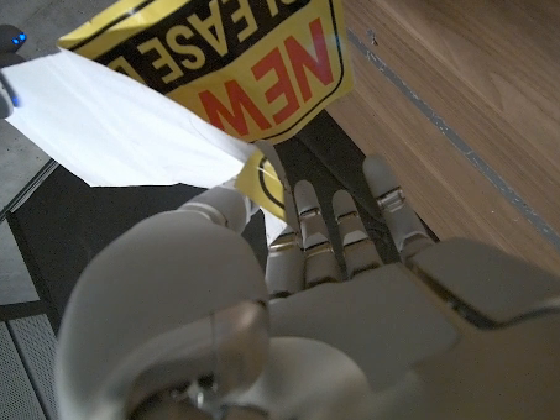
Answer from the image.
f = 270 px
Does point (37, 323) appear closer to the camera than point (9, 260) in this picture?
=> nope
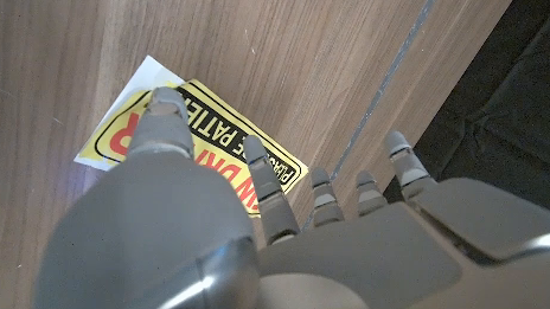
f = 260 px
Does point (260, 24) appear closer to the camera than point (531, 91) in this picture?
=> yep
